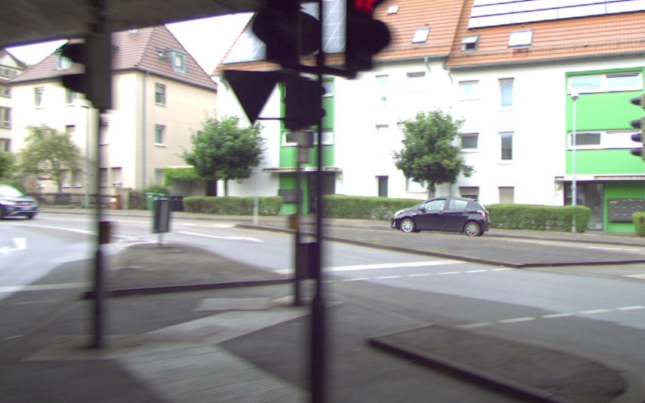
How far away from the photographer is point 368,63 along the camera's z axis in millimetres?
3531

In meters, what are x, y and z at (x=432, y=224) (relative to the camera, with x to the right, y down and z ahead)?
(4.23, 0.87, 22.66)

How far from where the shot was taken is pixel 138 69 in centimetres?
4068

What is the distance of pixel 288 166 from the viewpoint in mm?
35627

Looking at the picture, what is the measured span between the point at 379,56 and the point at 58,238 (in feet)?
52.7

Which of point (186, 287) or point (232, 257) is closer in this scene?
point (186, 287)

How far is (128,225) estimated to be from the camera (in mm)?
22832

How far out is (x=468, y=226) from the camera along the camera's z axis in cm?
2224

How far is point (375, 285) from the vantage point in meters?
9.24

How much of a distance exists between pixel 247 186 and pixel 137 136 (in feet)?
31.4

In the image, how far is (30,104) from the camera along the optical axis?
148 feet

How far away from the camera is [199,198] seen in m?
33.8

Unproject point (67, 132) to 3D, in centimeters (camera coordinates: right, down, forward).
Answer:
(-1834, -484, 4391)

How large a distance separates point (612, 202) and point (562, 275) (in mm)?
20096

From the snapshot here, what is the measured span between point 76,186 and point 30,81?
8758mm

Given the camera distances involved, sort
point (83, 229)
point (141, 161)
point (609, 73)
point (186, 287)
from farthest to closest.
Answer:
point (141, 161) > point (609, 73) > point (83, 229) > point (186, 287)

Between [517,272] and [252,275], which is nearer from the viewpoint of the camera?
[252,275]

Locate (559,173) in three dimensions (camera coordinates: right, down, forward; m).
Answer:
(11.50, -1.30, 28.27)

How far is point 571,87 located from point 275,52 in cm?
2926

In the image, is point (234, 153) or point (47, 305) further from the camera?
point (234, 153)

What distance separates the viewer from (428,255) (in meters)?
13.4

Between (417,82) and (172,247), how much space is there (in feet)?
73.5

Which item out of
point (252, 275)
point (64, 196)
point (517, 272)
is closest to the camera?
point (252, 275)
